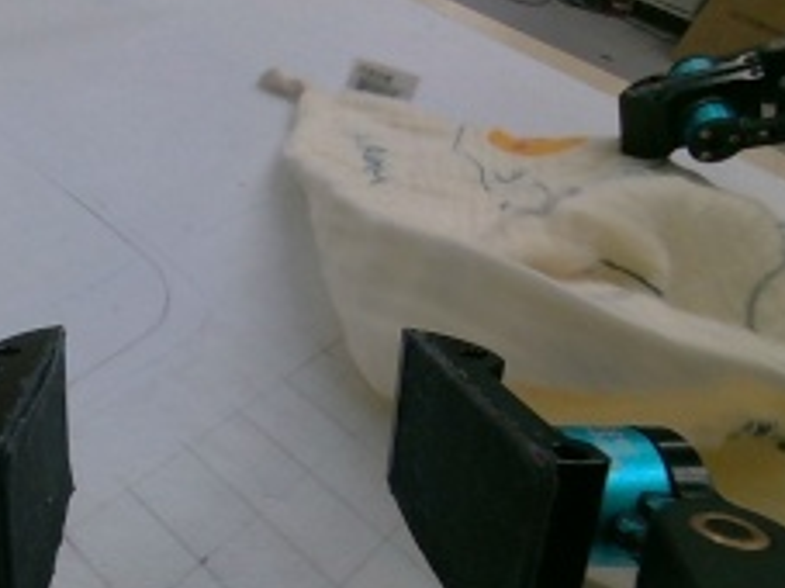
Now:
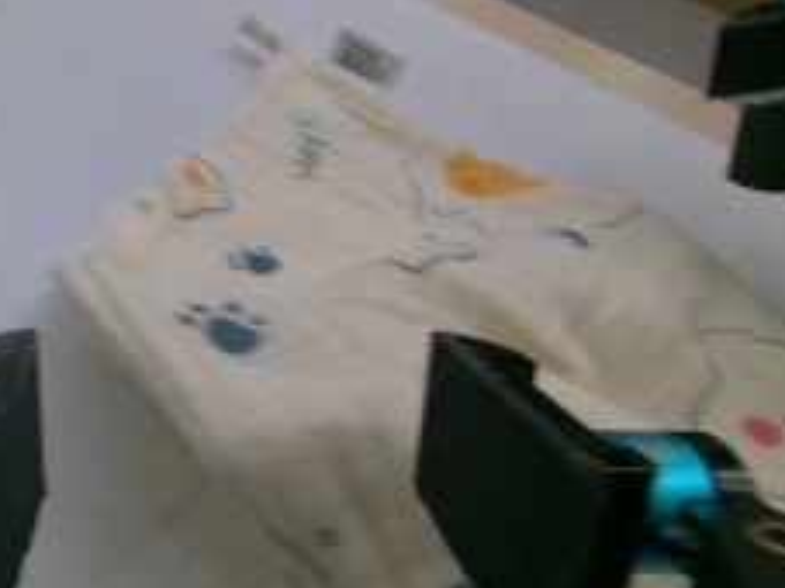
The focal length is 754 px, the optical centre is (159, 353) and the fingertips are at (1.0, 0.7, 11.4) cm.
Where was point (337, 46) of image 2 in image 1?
[352, 75]
